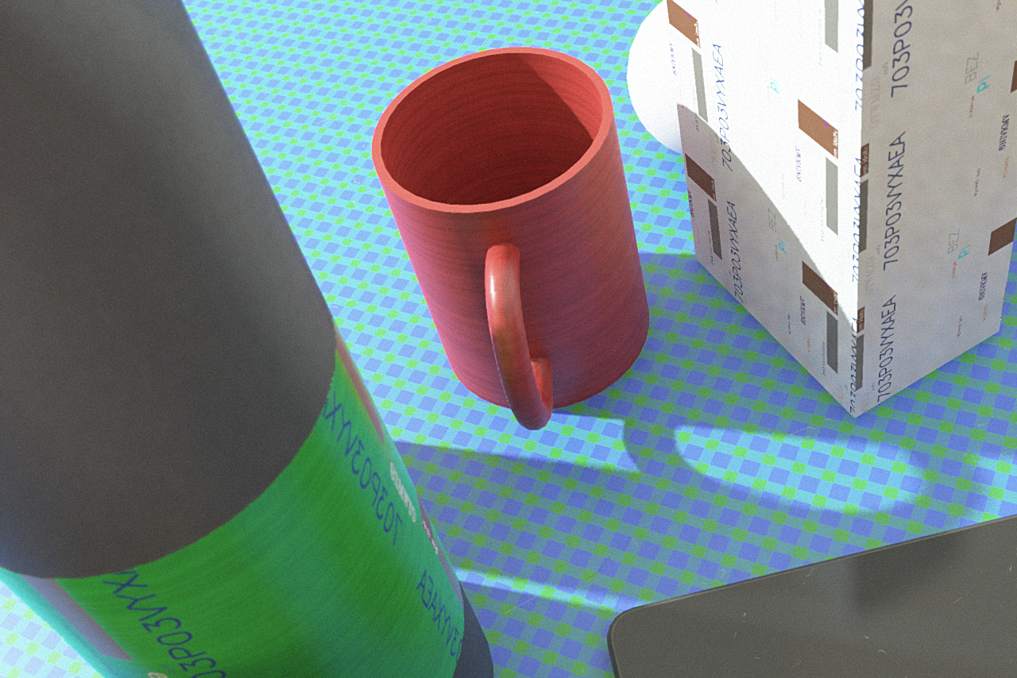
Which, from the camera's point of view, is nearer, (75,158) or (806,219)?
(75,158)

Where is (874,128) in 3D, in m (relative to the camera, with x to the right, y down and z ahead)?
(0.092, -0.053, 0.308)

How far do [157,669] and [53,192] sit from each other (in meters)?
0.125

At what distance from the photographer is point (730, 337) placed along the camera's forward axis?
431mm

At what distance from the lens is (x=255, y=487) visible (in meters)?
0.230

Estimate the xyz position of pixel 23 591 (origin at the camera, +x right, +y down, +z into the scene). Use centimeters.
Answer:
(-9.5, 5.0, 24.2)

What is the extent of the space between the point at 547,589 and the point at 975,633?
125mm

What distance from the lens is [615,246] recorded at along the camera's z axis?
1.280ft

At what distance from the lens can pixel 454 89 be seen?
407 mm

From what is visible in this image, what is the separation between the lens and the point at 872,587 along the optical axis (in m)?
0.352

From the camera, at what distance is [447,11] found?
591mm

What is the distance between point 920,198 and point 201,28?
0.412 metres

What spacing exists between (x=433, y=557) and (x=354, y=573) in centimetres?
4.6

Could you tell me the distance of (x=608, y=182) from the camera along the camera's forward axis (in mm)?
372

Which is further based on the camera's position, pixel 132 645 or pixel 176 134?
pixel 132 645

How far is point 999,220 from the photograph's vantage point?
36.4 centimetres

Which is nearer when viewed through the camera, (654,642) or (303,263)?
(303,263)

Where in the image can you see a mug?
(535, 236)
